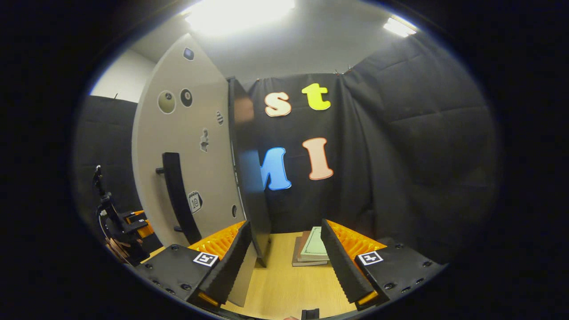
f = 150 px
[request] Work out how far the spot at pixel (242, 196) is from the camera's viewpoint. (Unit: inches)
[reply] I'd say 17.2 in.
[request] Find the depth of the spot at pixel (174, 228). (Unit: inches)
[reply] 6.3 in.
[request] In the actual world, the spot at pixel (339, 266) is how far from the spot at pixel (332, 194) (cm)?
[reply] They're about 88.1 cm apart.
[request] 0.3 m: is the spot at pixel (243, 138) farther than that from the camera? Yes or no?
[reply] Yes
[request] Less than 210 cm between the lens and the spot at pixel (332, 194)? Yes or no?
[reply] Yes
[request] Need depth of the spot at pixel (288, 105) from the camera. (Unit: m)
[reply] It's about 0.955 m away.
